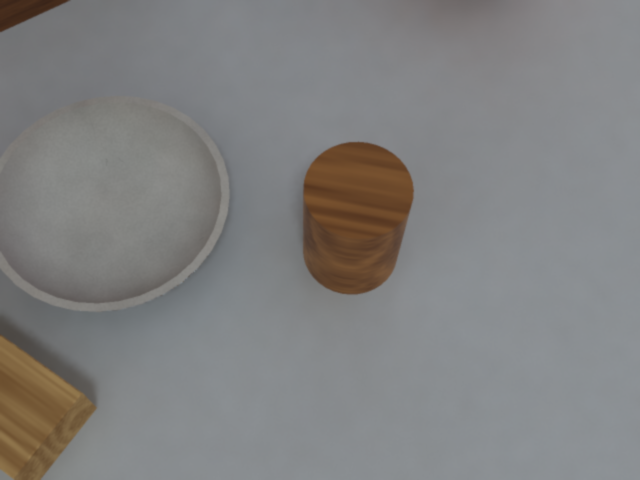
- Where along the depth axis is the cylinder near x=355, y=216, counting from the camera? In cm, please.
- 26.1 cm
- Distance of the bowl near x=109, y=203 from the lens? In cm, please.
- 31.2 cm
- From this vantage point, how far off is pixel x=377, y=160? In cm, please.
- 27.1 cm
- Check: pixel x=218, y=367 nearer than 50 cm to camera?
- Yes
- Verify: pixel x=395, y=73 has smaller depth from the camera than pixel x=31, y=276.
- No
